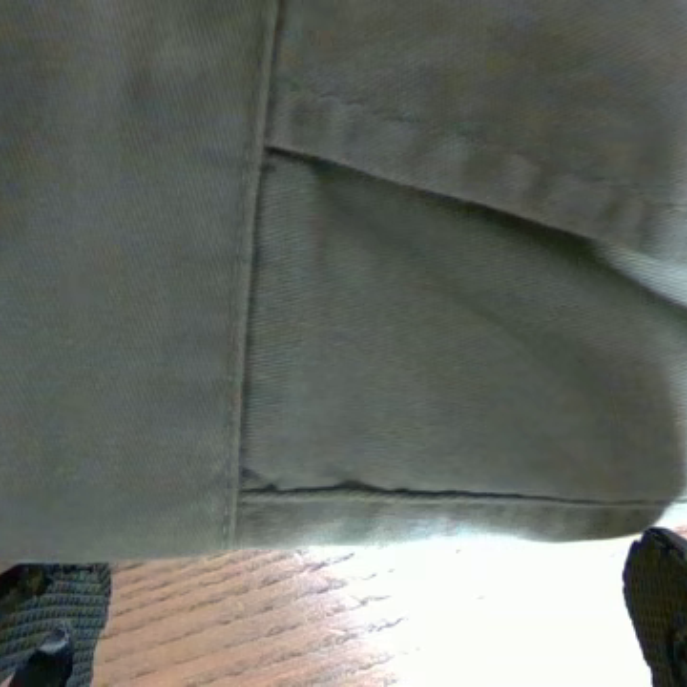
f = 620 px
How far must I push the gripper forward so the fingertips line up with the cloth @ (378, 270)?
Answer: 0.4 inches
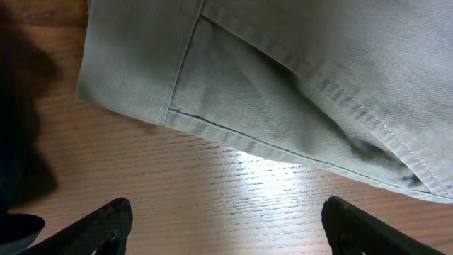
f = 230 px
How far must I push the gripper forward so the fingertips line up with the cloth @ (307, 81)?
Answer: 1.4 inches
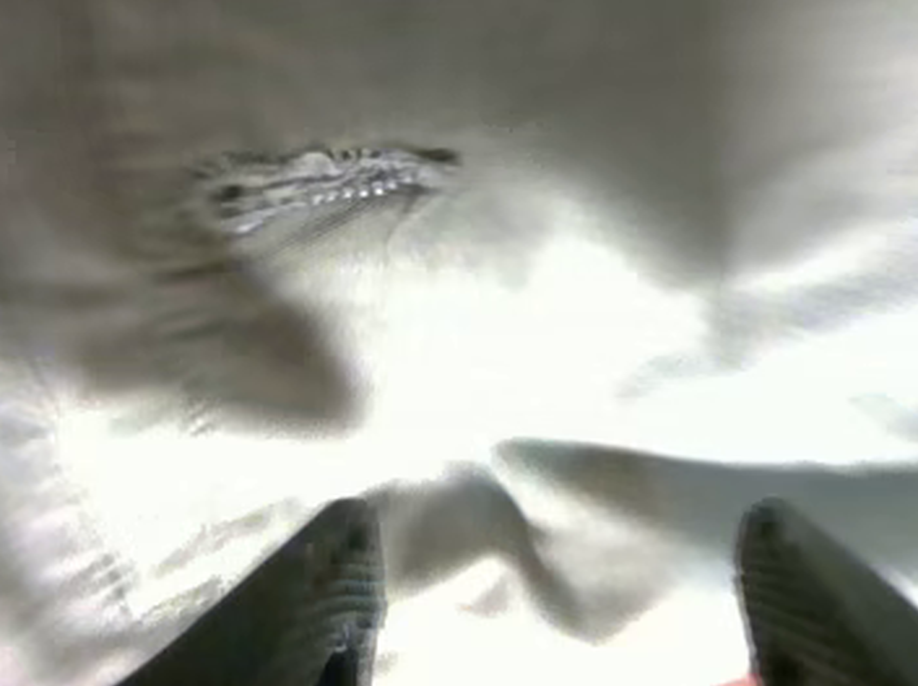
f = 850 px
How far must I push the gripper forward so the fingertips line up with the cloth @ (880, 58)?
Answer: 2.1 inches
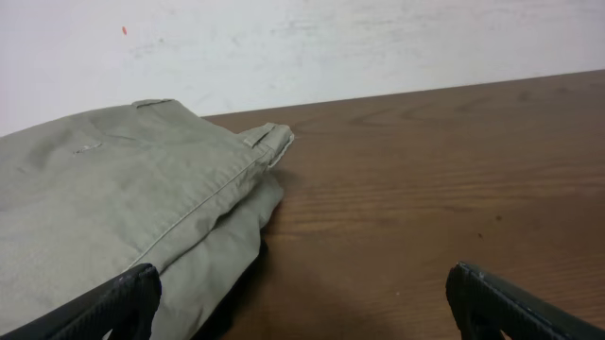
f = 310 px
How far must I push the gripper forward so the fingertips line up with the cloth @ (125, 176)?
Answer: 4.6 inches
